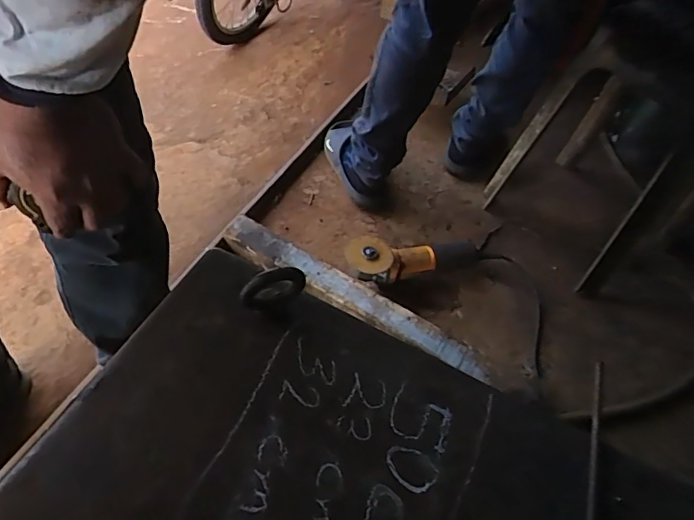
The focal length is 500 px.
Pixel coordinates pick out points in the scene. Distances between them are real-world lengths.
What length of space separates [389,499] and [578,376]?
83.4 cm

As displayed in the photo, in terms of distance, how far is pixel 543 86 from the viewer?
984 millimetres

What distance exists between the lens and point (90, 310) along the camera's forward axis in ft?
2.02

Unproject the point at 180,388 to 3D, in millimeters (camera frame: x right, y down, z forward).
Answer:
(-93, 72, 277)

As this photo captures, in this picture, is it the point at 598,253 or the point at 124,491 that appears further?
the point at 598,253

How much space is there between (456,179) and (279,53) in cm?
71.2

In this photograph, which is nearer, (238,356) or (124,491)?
(124,491)

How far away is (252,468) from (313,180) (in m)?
0.94

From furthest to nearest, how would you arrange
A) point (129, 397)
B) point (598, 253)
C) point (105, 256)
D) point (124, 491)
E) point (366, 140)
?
1. point (598, 253)
2. point (366, 140)
3. point (105, 256)
4. point (129, 397)
5. point (124, 491)

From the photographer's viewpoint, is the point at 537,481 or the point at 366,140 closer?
the point at 537,481

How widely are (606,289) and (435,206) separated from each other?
1.539ft

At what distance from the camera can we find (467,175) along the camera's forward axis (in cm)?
122.9

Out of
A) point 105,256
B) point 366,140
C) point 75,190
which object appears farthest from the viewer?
point 366,140

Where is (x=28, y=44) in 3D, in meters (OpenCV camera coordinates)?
(-0.203, -0.137, 0.316)

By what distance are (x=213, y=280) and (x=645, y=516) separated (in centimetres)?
29.0

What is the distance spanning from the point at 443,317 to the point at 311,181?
0.43 metres

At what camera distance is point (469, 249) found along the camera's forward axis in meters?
1.08

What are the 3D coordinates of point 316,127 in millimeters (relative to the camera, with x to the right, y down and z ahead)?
(-78, -335, 1259)

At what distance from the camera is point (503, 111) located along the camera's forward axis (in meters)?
1.10

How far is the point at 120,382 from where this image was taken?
27.0 cm

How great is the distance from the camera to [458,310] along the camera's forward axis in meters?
1.01

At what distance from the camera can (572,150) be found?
53.58 inches

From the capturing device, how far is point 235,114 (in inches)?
51.66
